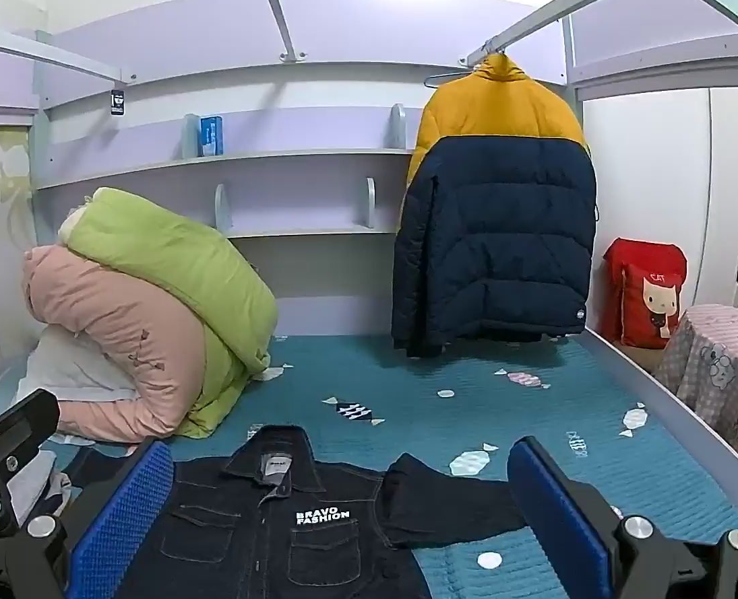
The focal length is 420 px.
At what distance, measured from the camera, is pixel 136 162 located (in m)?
1.17

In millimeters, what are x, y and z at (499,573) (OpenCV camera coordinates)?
(217, 427, 534)

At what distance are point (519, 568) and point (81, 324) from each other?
39.28 inches

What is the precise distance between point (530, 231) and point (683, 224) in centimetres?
108.7

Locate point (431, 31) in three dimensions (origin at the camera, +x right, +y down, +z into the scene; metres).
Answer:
(0.214, -0.856, 1.119)

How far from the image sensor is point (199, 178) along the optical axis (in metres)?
1.20

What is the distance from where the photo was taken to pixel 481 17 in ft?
3.64

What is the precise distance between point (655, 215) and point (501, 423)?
1209 mm

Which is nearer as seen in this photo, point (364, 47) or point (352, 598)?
point (352, 598)

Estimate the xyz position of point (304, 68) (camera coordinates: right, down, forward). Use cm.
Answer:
(-18.8, -73.4, 116.5)

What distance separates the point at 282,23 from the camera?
77.8cm

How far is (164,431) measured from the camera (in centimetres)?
79.7

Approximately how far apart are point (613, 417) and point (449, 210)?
0.68 m

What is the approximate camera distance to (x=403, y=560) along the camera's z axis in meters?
0.55

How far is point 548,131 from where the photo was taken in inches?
37.85

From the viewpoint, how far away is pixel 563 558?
0.242 ft

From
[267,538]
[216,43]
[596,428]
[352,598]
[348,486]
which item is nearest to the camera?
[352,598]

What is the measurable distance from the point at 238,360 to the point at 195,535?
48.1cm

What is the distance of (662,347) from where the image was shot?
1.29m

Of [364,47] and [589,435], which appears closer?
[589,435]

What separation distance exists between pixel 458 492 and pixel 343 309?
2.716 feet

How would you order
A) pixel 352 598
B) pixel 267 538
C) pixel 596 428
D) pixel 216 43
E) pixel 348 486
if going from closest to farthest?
1. pixel 352 598
2. pixel 267 538
3. pixel 348 486
4. pixel 596 428
5. pixel 216 43
